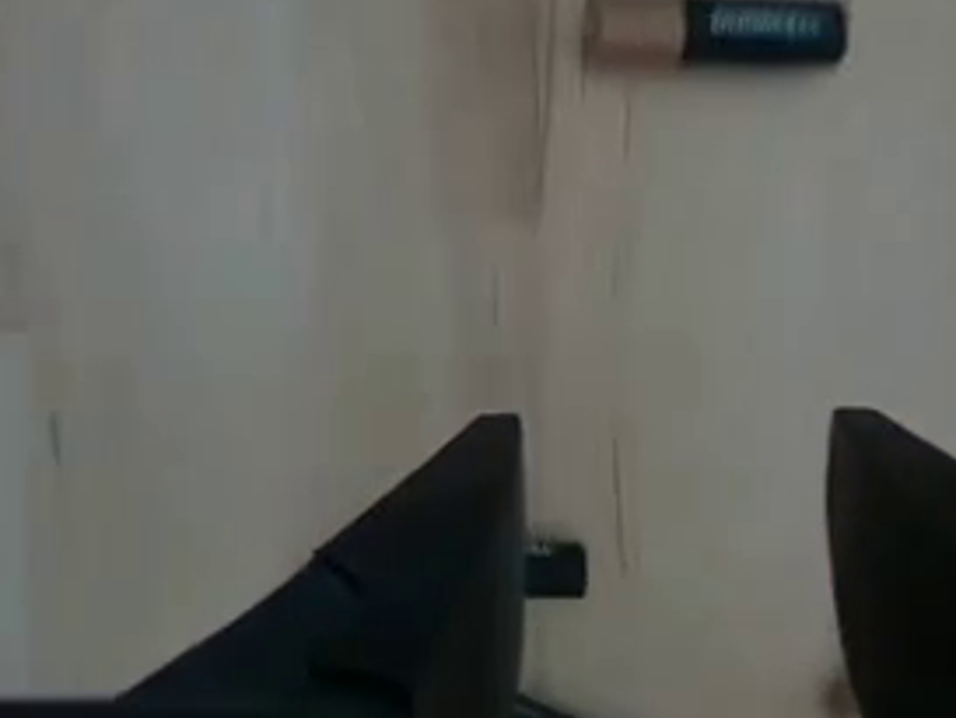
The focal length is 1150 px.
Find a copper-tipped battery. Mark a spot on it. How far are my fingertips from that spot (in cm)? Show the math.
Where the fingertips would meet: at (652, 458), depth ≈ 10.9 cm
Copper-tipped battery: at (653, 29), depth ≈ 20.9 cm
Forward = object depth − fingertip depth = 20.9 − 10.9 = 10.0 cm
Right of the fingertips ≈ 1.0 cm
Down from the fingertips ≈ -6.1 cm
Total distance = √(forward² + right² + down²) = √(10.0² + 1.0² + (-6.1)²) = 11.8 cm
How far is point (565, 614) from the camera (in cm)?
21.2
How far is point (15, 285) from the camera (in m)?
0.200
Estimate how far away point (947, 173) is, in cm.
22.9
